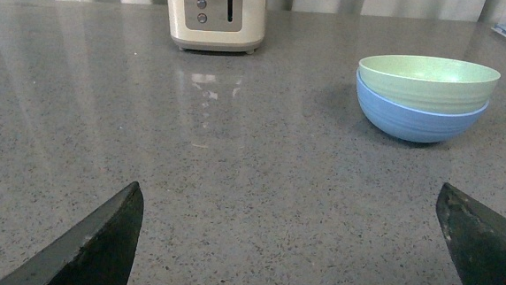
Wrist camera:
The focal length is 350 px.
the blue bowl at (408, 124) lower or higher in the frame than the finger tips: higher
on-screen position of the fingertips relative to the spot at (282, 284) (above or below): above
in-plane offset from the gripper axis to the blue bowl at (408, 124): right: 14.1 centimetres and down: 10.4 centimetres
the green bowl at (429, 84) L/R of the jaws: right
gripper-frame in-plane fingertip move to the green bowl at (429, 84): right: 14.7 centimetres and down: 5.8 centimetres
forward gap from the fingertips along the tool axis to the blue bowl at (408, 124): 21.6 centimetres
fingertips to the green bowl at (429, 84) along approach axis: 20.8 centimetres
